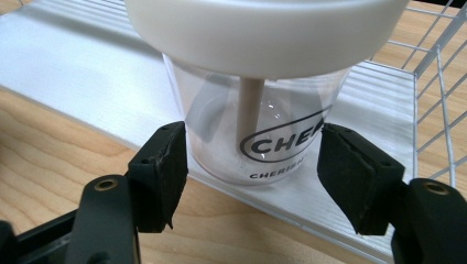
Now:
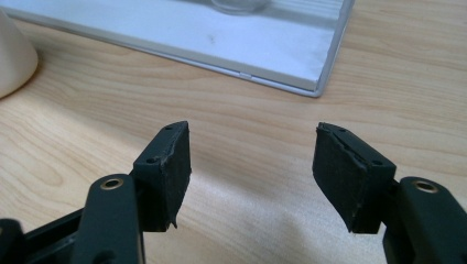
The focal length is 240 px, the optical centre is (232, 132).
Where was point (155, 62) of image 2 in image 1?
hidden
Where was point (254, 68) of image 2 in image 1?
[310, 222]
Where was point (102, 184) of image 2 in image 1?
on the gripper
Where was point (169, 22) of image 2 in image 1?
[177, 113]
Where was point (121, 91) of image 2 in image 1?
hidden
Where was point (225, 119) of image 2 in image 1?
out of view
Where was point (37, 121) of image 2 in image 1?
out of view
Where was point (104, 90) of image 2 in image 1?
hidden
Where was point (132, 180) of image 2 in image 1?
on the gripper
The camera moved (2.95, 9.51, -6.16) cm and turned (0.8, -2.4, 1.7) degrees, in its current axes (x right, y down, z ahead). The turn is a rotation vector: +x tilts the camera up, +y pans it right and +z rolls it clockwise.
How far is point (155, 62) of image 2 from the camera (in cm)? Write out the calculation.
Same point in image 1: hidden, so can't triangulate
Estimated depth: about 21.7 cm
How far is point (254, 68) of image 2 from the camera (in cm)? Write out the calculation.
Same point in image 1: (310, 222)
Lens distortion: small
Without the rotation = (310, 222) rotated by (-0.8, 2.4, -1.7) degrees = (324, 225)
Disparity in y = 225 - 68 = 157 px
Pixels from centre = 225 - 132 = 93 px
Depth = (focal length * move down - pixels from centre * move ahead) / disparity = (240 * 9.51 - 93 * (-6.16)) / 157 = (2282.4 - (-572.88)) / 157 = 2855.28 / 157 = 18.2 cm
